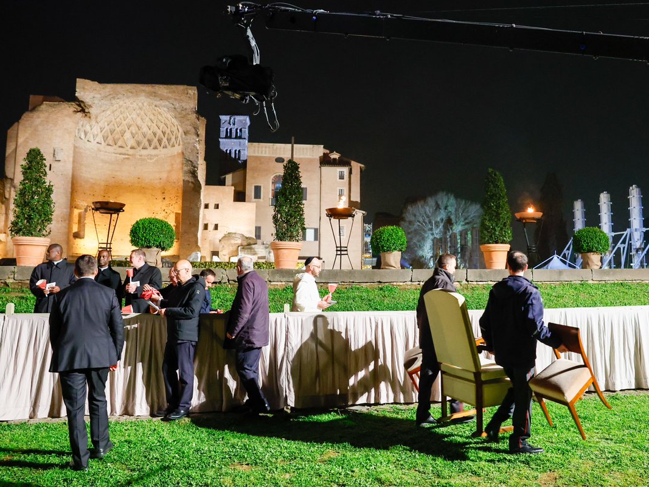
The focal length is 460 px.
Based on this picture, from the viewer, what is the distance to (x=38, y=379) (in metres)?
4.45

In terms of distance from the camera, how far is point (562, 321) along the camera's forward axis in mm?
5352

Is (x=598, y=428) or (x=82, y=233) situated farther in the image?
(x=82, y=233)

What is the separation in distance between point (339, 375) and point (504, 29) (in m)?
5.70

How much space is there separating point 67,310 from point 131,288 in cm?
193

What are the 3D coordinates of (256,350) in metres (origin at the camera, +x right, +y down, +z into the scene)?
(-0.69, 1.09, 4.67)

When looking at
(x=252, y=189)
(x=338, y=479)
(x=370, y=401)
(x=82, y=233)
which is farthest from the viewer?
(x=252, y=189)

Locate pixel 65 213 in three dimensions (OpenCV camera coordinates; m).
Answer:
(-12.03, -1.37, 20.85)

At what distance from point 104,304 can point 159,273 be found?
7.46 ft

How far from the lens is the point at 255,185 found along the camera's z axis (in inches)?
1354

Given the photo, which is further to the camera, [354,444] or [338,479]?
[354,444]

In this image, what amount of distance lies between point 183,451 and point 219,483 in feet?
2.33

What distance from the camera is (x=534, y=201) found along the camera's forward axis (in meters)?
45.8

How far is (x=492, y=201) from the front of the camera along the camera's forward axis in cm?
1319

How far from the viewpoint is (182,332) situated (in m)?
4.60

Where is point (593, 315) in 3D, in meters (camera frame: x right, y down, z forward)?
(3.16, 0.85, 5.48)

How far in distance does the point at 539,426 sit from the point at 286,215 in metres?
11.2

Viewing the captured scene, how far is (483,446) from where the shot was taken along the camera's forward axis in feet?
12.3

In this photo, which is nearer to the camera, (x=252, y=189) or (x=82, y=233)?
(x=82, y=233)

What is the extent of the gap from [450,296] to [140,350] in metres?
3.21

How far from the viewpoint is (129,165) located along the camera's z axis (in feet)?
75.8

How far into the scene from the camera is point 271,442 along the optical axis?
3837 mm

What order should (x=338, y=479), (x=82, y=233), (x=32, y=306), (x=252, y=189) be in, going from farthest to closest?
(x=252, y=189), (x=82, y=233), (x=32, y=306), (x=338, y=479)
